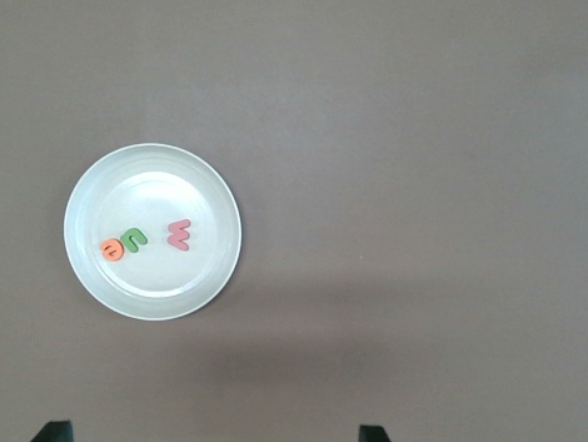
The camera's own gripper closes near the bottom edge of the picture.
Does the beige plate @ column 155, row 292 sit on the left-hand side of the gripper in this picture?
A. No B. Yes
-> B
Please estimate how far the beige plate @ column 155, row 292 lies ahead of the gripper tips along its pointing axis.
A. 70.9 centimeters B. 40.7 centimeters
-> B
